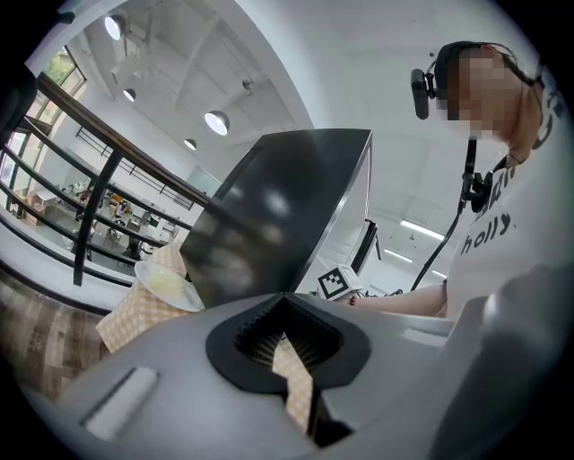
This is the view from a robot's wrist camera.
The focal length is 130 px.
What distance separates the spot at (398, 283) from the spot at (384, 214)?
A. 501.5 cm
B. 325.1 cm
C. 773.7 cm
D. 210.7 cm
B
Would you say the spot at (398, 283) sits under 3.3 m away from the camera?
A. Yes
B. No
B
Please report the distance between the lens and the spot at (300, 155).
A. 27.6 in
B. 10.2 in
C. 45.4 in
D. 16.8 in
B
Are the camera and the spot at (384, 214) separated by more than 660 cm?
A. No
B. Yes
A
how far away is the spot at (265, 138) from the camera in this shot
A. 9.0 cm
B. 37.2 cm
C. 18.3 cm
B
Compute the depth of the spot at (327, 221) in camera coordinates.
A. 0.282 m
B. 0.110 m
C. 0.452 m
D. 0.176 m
D
